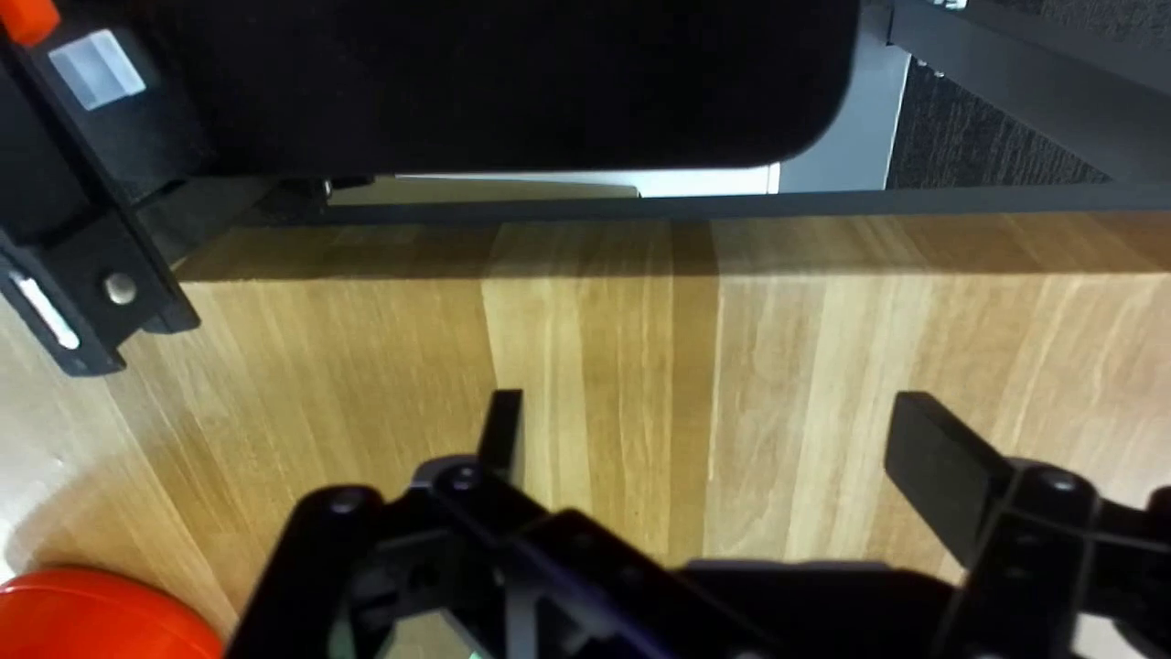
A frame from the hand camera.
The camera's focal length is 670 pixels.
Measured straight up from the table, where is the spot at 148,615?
Roughly 1.5 cm
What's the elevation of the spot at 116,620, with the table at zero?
Roughly 2.2 cm
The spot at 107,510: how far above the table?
Roughly 0.0 cm
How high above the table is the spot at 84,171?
Roughly 3.5 cm
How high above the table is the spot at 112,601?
Roughly 1.7 cm
